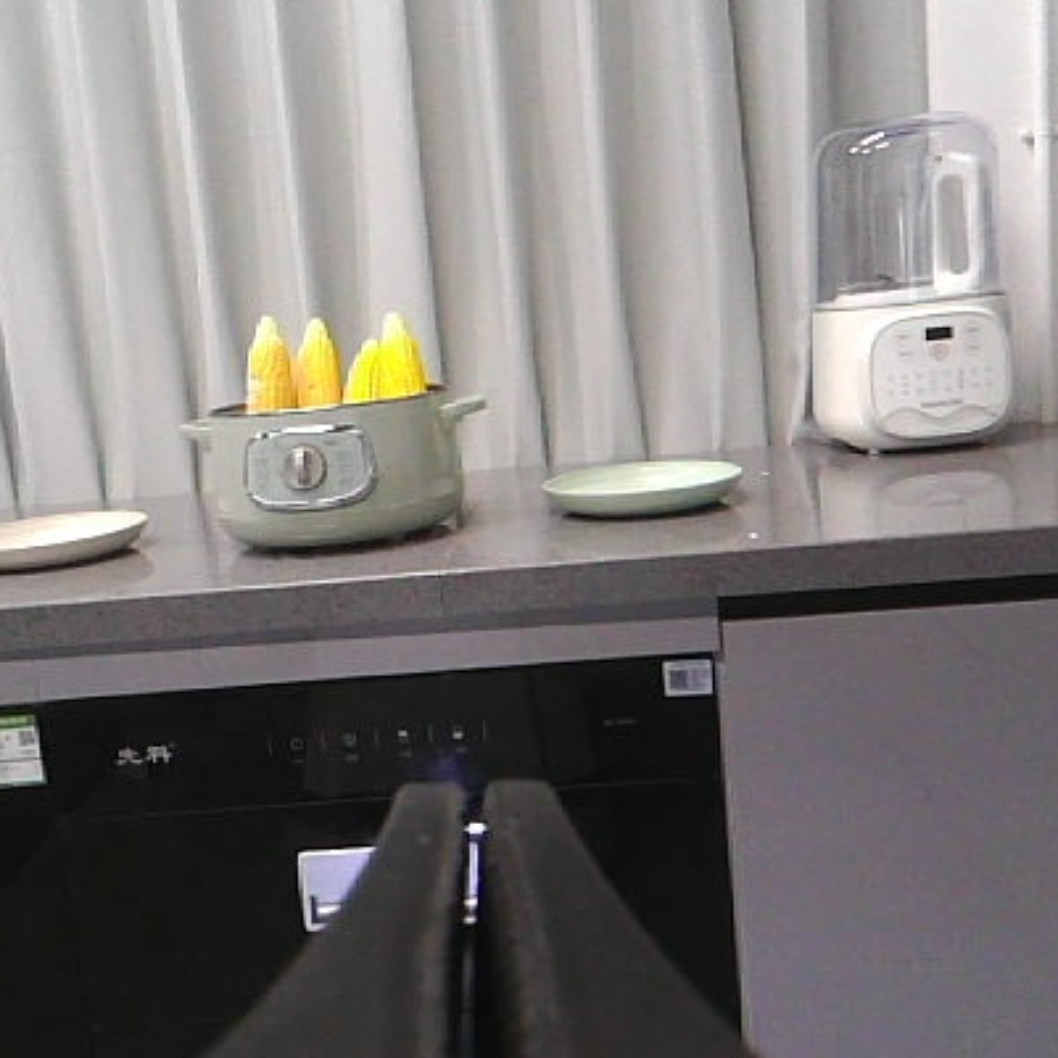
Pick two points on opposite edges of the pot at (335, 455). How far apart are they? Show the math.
Real span ≈ 12.1 cm
Edge pixels: (331, 407), (342, 541)
Span in pixels = √((342 - 331)² + (541 - 407)²) = 134 px
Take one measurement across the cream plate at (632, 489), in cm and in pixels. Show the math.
Real span ≈ 17.7 cm
Edge pixels: (547, 495), (734, 482)
Span in pixels = √((734 - 547)² + (495 - 482)²) = 187 px
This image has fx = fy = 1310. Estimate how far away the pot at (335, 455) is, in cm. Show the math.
Distance from the camera = focal length × real span / span in pixels = 1310 × 12.1 / 134 = 118.3 cm
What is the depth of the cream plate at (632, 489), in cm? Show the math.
Distance from the camera = focal length × real span / span in pixels = 1310 × 17.7 / 187 = 124.0 cm
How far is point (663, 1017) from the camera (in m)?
0.079
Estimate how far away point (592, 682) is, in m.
1.098
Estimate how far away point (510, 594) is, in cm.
107.3
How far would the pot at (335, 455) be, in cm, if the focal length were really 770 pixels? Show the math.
Distance from the camera = focal length × real span / span in pixels = 770 × 12.1 / 134 = 69.5 cm
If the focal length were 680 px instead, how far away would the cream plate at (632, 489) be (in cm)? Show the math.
Distance from the camera = focal length × real span / span in pixels = 680 × 17.7 / 187 = 64.4 cm
